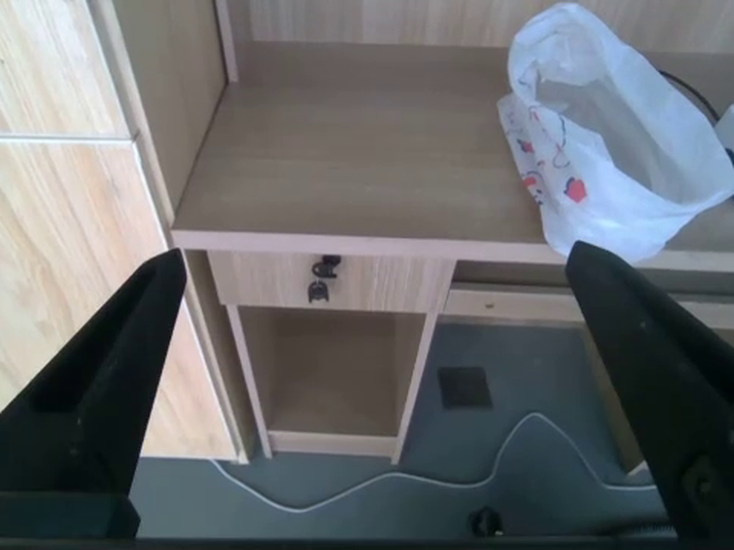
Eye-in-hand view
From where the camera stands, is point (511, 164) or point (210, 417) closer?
Measured from the camera, the closer of point (511, 164) and point (210, 417) is point (511, 164).

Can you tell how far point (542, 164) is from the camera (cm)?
Point (542, 164) appears at a camera distance of 51.0cm.

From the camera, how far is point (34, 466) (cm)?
From where the picture was taken, point (34, 466) is about 7.0cm away.

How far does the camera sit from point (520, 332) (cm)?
The camera sees point (520, 332) at a depth of 121.9cm.

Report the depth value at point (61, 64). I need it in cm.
In this image, the depth of point (61, 64) is roughly 37.0cm.

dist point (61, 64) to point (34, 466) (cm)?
The vector from point (61, 64) to point (34, 466) has a length of 40.1cm.

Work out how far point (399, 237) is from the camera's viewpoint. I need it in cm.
The estimated depth of point (399, 237) from the camera is 51.6cm.

